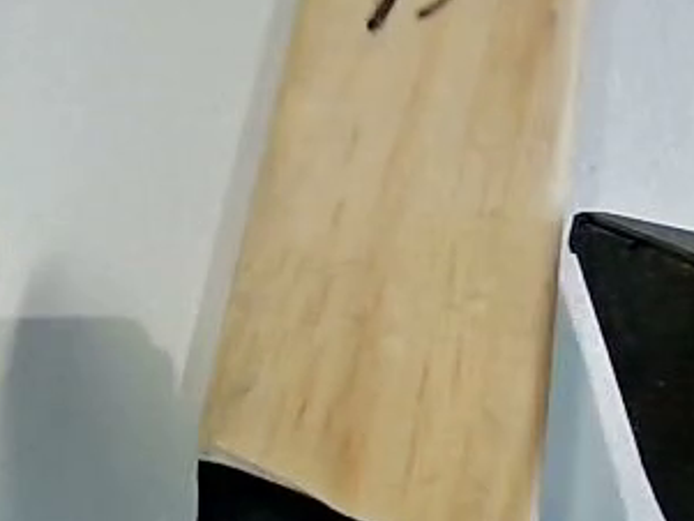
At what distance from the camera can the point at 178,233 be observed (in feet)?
0.401

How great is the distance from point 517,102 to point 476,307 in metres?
0.032

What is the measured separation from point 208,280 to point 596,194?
6.9cm

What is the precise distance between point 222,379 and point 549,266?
0.163 ft

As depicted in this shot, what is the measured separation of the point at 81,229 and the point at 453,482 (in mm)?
75

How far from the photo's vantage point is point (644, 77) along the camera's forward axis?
12.8cm

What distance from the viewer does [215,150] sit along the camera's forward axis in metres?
0.126

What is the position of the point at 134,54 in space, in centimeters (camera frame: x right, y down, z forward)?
(-4.1, -4.0, 12.9)

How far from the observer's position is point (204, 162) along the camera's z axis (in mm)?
125

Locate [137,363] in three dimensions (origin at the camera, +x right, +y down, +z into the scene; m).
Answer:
(-0.036, 0.017, 0.117)

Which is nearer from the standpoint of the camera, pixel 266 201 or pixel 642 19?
pixel 266 201

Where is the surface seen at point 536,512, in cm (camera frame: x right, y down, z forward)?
(2.3, 3.1, 9.3)

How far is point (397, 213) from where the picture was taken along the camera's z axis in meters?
0.102

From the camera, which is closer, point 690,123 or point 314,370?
point 314,370

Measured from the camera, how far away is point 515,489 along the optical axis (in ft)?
0.302

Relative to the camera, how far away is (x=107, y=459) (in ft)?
0.375

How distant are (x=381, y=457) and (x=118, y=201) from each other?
6.5 centimetres

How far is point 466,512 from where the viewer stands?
9.1 centimetres

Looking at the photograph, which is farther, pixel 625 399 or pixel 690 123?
pixel 690 123

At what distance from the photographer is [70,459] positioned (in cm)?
11.4

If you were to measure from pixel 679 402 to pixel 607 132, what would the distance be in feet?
0.199
